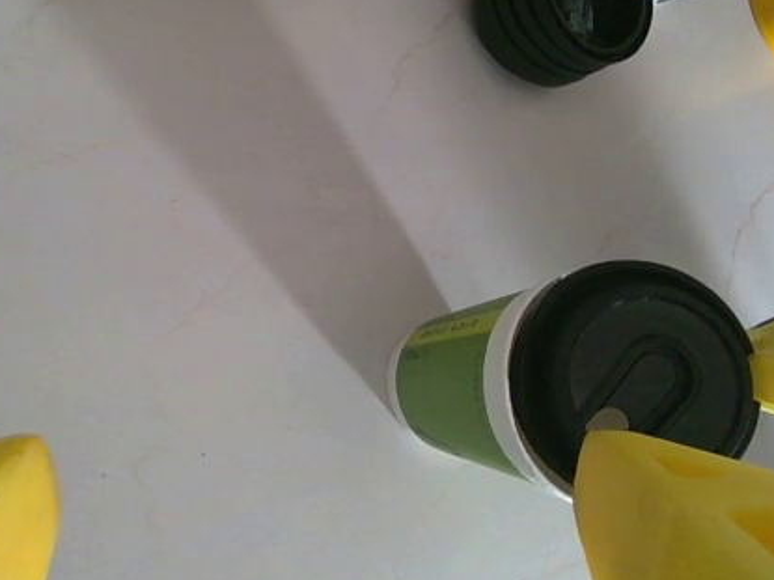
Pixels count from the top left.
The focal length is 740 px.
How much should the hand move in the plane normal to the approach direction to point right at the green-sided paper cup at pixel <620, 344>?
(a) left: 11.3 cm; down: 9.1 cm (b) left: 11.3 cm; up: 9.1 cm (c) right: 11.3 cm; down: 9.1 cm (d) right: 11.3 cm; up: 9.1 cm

c

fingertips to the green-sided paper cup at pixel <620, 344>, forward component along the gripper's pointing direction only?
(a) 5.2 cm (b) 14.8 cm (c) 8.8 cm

b

